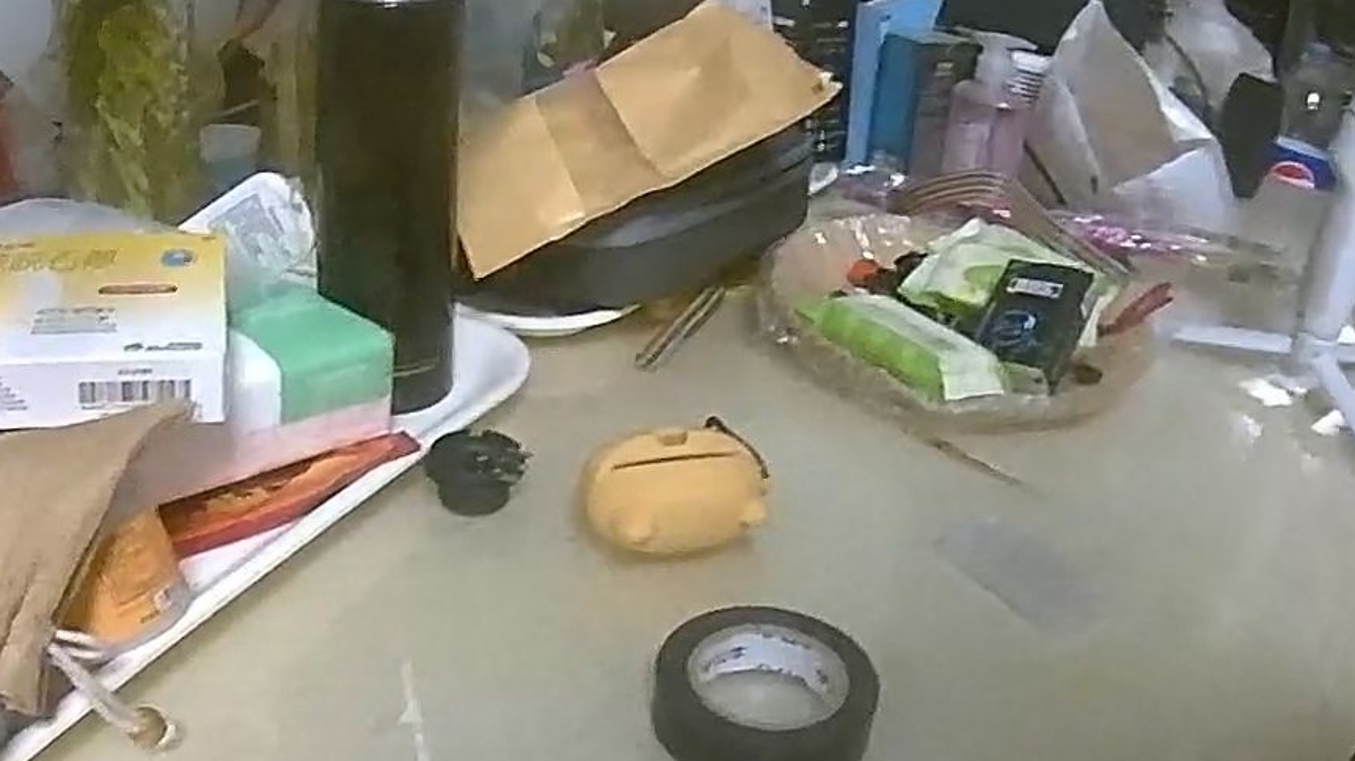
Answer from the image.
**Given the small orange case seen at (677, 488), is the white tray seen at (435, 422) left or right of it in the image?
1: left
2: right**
1

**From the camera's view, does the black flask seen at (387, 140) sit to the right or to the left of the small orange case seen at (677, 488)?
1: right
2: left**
2

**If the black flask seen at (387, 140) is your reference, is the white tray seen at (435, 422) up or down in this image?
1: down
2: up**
1

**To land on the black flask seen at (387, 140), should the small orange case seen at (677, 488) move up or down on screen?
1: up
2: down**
1

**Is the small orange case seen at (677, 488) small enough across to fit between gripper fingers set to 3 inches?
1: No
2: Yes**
2

